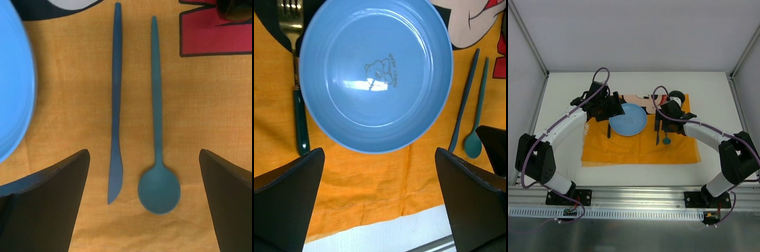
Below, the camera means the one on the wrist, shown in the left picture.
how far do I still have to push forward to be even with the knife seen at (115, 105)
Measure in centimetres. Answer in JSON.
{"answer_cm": 5.5}
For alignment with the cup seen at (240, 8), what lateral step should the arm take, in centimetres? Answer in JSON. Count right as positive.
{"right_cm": 5.2}
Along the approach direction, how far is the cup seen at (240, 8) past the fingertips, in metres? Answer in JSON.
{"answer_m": 0.035}
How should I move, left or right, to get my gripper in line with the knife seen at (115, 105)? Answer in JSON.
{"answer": "left"}
